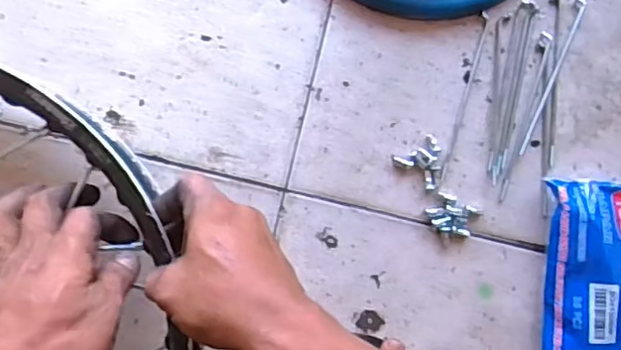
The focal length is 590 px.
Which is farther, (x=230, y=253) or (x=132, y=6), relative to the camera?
(x=132, y=6)

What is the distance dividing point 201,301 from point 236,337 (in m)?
0.028

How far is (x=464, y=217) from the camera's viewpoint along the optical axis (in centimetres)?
49.8

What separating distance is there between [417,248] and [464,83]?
5.91 inches

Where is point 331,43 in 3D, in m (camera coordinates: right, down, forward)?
(0.019, -0.112, 0.505)

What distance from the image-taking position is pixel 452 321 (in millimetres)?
507

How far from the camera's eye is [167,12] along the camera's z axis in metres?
0.498

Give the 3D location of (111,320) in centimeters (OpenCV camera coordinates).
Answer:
(-12.0, 8.8, 37.1)

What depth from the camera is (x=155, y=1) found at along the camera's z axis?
49.8cm

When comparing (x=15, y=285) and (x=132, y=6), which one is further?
(x=132, y=6)

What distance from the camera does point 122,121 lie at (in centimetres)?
49.3

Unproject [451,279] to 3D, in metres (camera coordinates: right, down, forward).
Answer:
(0.123, 0.091, 0.508)

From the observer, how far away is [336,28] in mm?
505

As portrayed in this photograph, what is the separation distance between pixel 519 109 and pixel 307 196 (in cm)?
20.3

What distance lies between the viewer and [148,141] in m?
0.495

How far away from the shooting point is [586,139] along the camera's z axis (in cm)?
51.7

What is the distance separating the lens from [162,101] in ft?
1.629

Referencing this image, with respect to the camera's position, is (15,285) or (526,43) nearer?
(15,285)

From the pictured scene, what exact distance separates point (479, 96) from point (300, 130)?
0.528 feet

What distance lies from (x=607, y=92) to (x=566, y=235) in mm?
141

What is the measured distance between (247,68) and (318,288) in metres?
0.193
